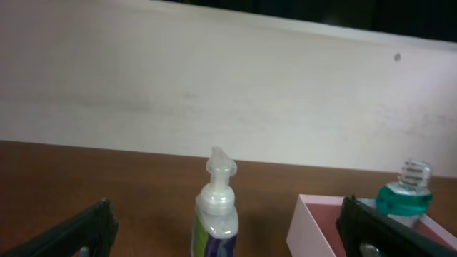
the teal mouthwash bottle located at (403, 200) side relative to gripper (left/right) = right
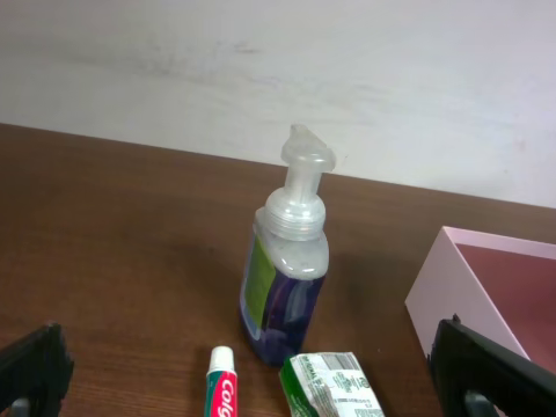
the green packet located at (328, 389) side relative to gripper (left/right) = right
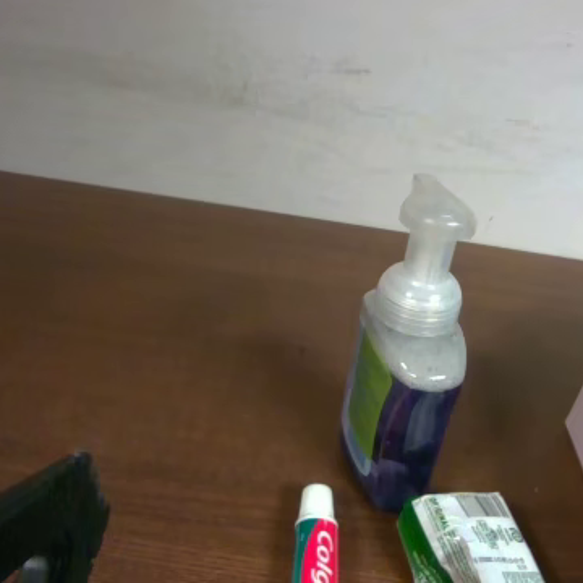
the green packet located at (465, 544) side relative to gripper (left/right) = right
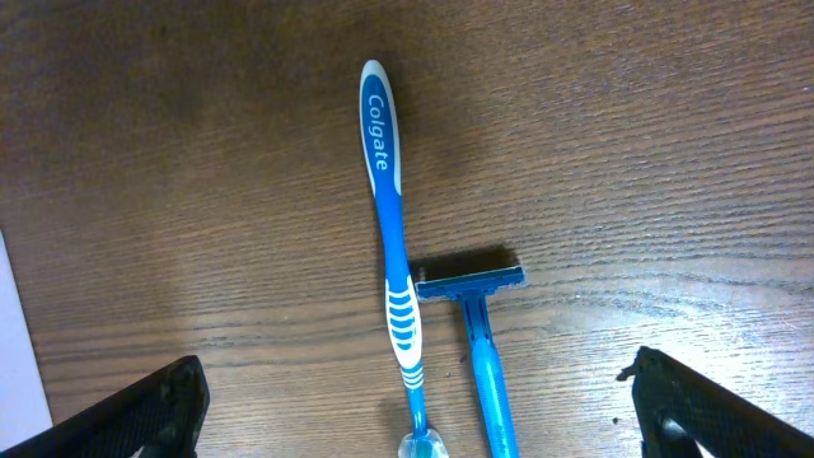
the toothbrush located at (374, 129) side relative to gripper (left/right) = left
